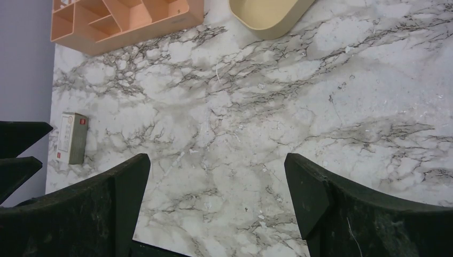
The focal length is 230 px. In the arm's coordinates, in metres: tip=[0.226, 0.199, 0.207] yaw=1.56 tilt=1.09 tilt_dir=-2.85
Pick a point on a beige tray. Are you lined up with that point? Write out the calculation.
Beige tray: at (269, 17)
Where the gripper would land, going straight down: (292, 158)
Gap right in the picture ≈ -0.021 m
Gap up in the picture ≈ 0.208 m
Picture right, in the arm's axes = (cos(yaw), sin(yaw)) = (cos(1.56), sin(1.56)) = (0.011, 1.000)
Picture up, in the arm's axes = (-sin(yaw), cos(yaw)) = (-1.000, 0.011)
Move = gap right × picture right + gap up × picture up = -0.021 × (0.011, 1.000) + 0.208 × (-1.000, 0.011) = (-0.208, -0.019) m
New position = tip + move = (0.226, 0.199) + (-0.208, -0.019) = (0.018, 0.180) m
Distance to move = √((-0.208)² + (-0.019)²) = 0.209 m
Lined up (within 0.02 m)? 0.209 ≥ 0.02, so no
